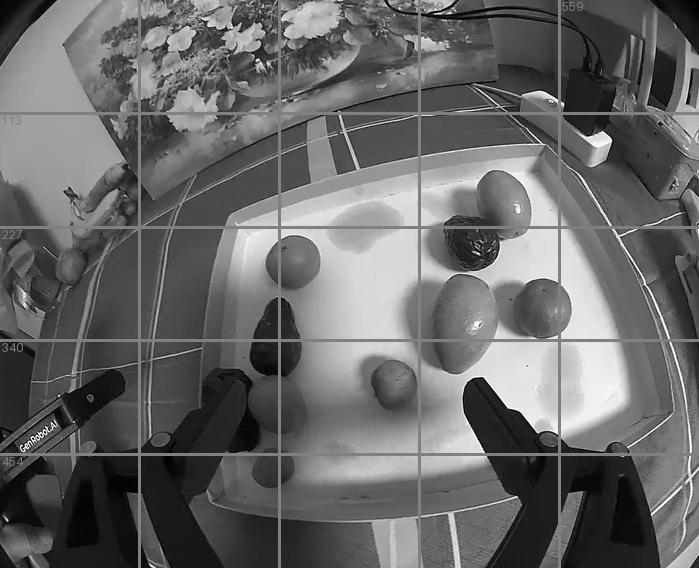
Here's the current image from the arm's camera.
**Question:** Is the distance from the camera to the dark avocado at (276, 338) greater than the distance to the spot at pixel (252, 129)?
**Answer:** no

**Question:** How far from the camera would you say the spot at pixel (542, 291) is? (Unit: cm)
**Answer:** around 12.9 cm

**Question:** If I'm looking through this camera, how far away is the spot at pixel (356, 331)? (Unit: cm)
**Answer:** around 17.8 cm

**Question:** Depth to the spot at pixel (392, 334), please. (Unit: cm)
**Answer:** around 17.1 cm

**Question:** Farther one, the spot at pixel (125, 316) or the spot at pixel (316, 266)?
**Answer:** the spot at pixel (125, 316)

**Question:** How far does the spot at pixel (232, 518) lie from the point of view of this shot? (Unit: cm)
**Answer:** around 13.5 cm

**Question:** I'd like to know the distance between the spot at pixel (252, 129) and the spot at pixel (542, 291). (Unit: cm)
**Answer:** around 38.8 cm

